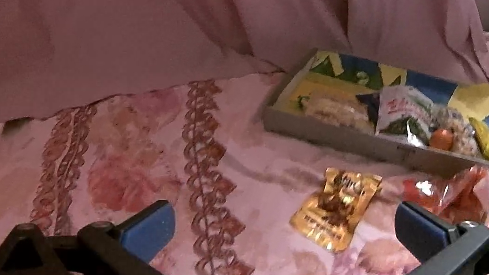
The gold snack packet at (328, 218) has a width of 2.2 in.
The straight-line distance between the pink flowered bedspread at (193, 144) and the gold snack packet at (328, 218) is 7.0 in.
